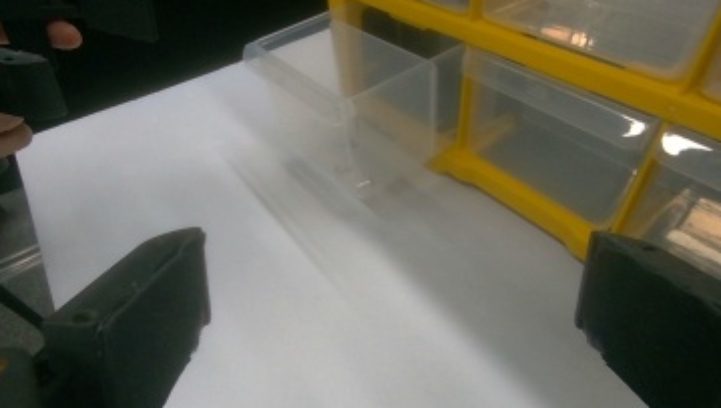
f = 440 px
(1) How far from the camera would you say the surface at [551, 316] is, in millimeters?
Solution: Roughly 252 millimeters.
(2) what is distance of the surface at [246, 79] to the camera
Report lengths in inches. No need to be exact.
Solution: Roughly 19 inches.
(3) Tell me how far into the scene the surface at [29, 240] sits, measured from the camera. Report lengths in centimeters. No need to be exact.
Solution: Roughly 124 centimeters.
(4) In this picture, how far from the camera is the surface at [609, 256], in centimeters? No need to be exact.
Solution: Roughly 9 centimeters.
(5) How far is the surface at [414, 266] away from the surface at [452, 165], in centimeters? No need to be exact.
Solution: Roughly 9 centimeters.
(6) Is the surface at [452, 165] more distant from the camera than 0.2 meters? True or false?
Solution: True.
